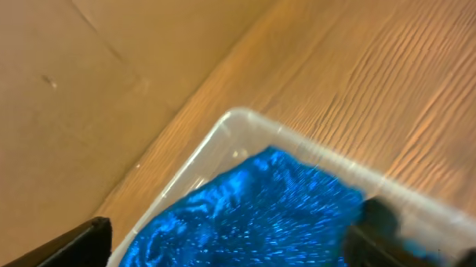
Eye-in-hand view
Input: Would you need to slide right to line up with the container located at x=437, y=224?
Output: Yep
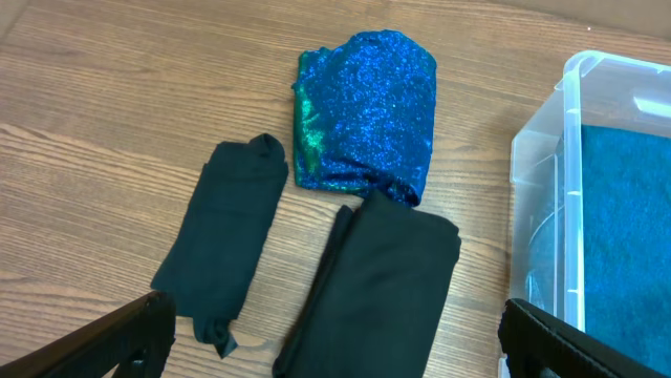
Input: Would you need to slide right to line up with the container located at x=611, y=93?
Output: Yep
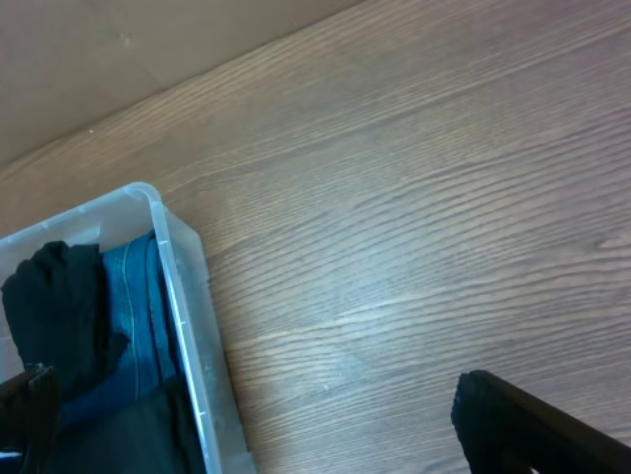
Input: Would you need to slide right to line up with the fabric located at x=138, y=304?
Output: Nope
